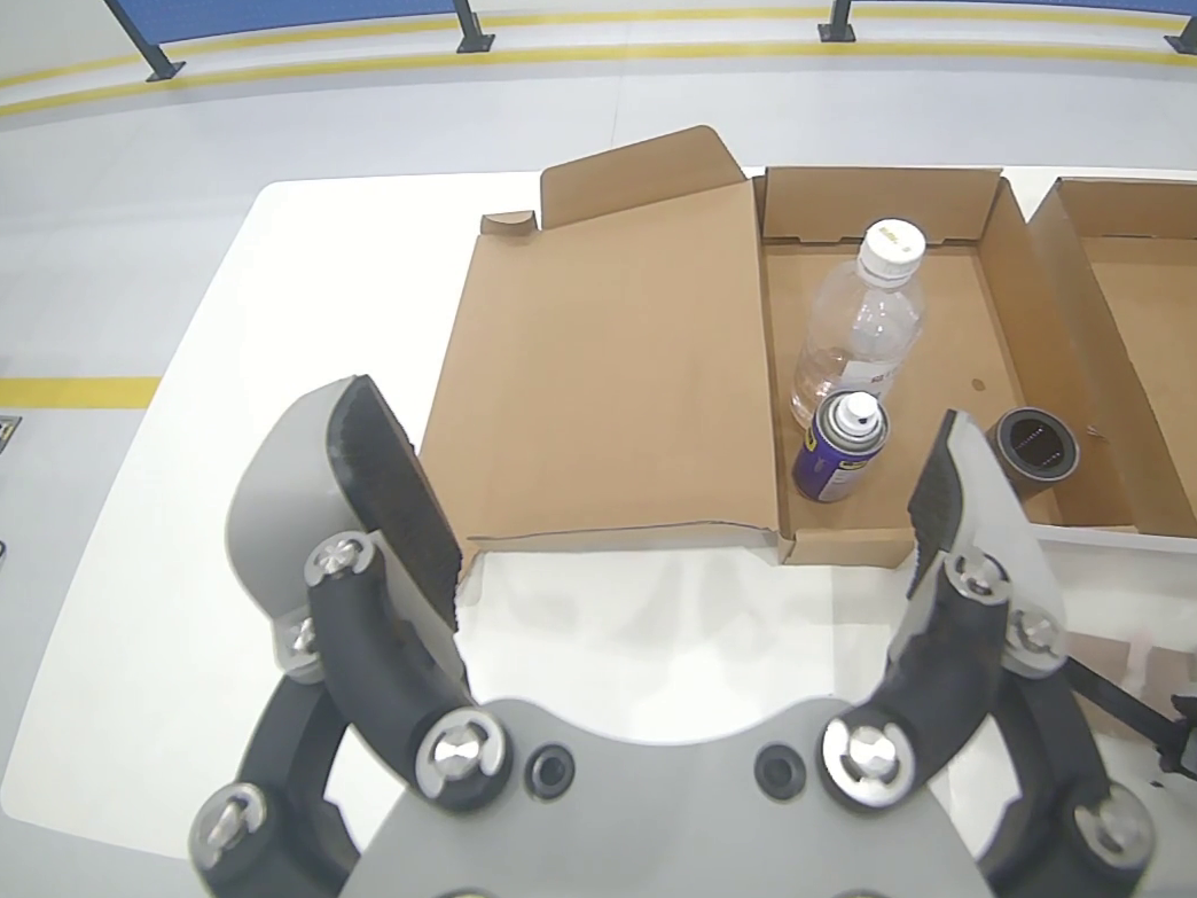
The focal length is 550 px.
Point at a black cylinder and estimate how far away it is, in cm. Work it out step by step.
Location: (1039, 442)
Opposite edges: (1017, 409), (1054, 483)
Apparent span = sqrt((1054 - 1017)^2 + (483 - 409)^2) = 83 px
Physical span ≈ 5.0 cm
Distance = focal length * physical span / apparent span = 550 * 5.0 / 83 = 33.1 cm
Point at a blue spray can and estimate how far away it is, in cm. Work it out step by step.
Location: (843, 446)
Opposite edges: (808, 433), (872, 460)
Apparent span = sqrt((872 - 808)^2 + (460 - 433)^2) = 69 px
Physical span ≈ 4.0 cm
Distance = focal length * physical span / apparent span = 550 * 4.0 / 69 = 31.9 cm
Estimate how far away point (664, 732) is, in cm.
33.2
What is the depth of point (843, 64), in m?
2.058
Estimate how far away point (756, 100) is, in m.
1.964
